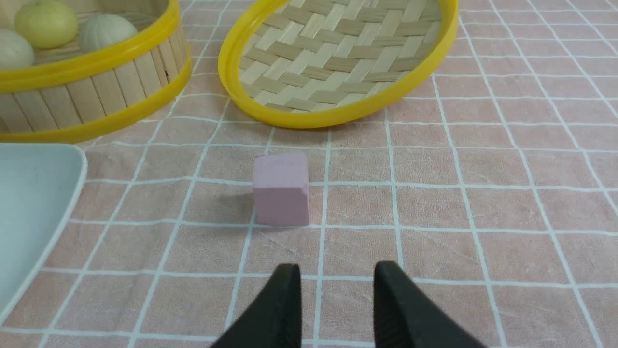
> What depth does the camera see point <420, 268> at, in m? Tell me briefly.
From where the picture was taken, point <420, 268> is about 0.260 m away.
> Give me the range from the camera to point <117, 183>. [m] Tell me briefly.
Point <117, 183> sits 0.327 m from the camera.
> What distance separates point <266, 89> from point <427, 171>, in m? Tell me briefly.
The distance of point <266, 89> from point <427, 171> is about 0.174 m.
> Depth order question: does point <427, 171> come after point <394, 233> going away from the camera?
Yes.
